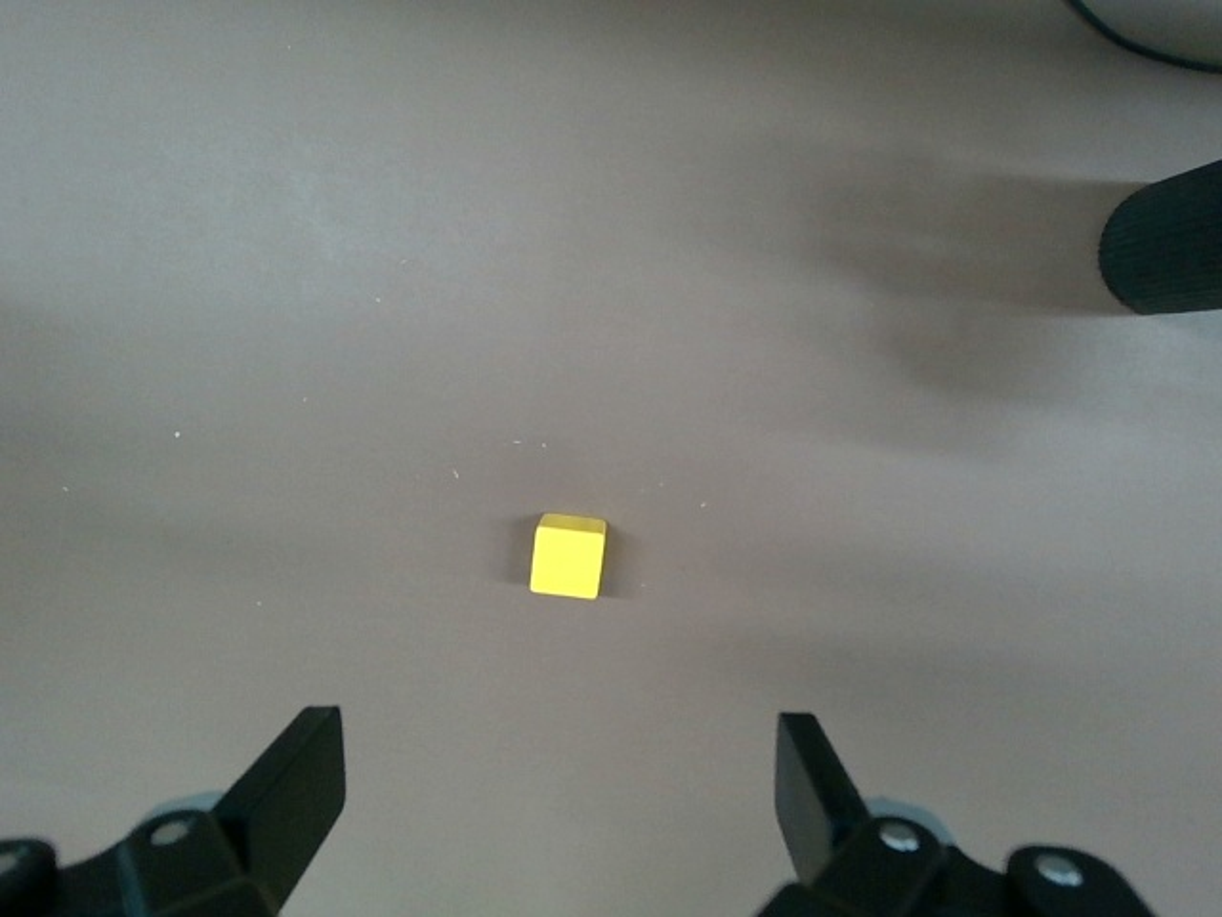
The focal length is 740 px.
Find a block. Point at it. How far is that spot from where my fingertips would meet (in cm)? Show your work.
Where the fingertips would meet: pixel (567, 730), depth: about 16.4 cm
Block: pixel (566, 568), depth: about 53.5 cm
Ahead = object depth - fingertip depth = 53.5 - 16.4 = 37.1 cm
Right of the fingertips: about -2.5 cm
Down from the fingertips: about 1.7 cm
Distance = sqrt(ahead^2 + right^2 + down^2) = sqrt(37.1^2 + (-2.5)^2 + 1.7^2) = 37.2 cm
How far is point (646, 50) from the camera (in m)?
0.530
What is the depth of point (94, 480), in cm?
58.0
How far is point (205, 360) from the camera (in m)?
0.565
